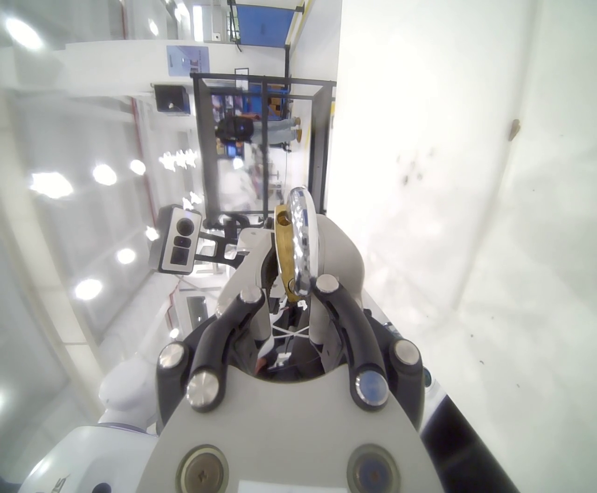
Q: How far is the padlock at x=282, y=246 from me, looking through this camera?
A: approximately 0.10 meters
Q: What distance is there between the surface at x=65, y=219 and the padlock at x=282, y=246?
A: approximately 5.04 meters
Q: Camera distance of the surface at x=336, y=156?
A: approximately 0.53 meters
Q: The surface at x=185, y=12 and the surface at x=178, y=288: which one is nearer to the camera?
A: the surface at x=185, y=12
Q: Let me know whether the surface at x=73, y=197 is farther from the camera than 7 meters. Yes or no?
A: no
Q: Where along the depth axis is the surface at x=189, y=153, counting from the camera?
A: approximately 4.84 meters
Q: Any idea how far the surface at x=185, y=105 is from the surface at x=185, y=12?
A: approximately 1.66 meters
